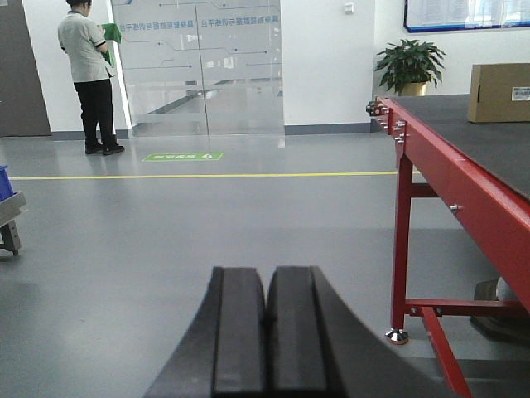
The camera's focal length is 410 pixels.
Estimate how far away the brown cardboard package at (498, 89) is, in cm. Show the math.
Physical span ≈ 15.3 cm
Opposite edges: (498, 64), (498, 122)
Span in pixels = 122 − 64 = 58 px
Distance from the camera = focal length × physical span ÷ span in pixels = 410 × 15.3 ÷ 58 = 108.2 cm
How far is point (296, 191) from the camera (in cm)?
279.7
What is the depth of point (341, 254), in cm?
197.6
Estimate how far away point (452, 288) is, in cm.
167.5
